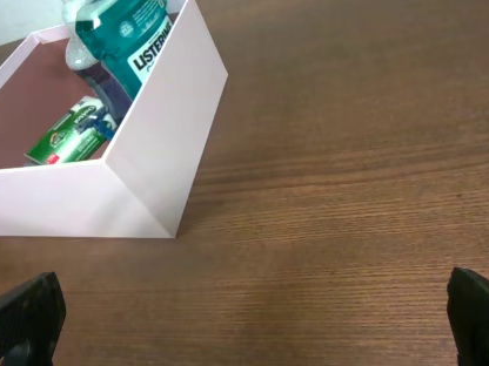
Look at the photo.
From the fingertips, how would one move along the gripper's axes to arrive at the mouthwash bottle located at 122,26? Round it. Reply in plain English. Relative to the jaws and in their own frame, the mouthwash bottle located at 122,26 is 9 centimeters left, 4 centimeters up and 21 centimeters forward.
